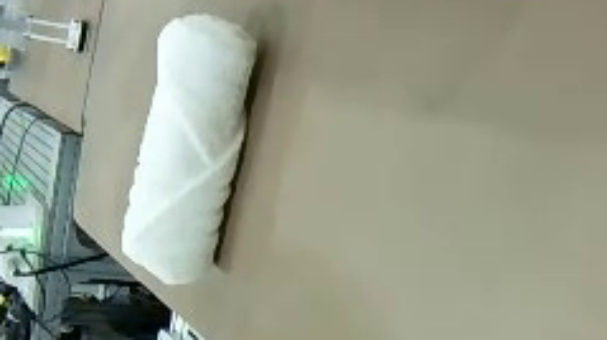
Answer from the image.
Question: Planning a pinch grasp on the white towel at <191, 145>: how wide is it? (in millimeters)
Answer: Probably around 85 millimeters.

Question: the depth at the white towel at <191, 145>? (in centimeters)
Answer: About 71 centimeters from the camera.

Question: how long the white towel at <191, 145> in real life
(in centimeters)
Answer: Looks like 22 centimeters.

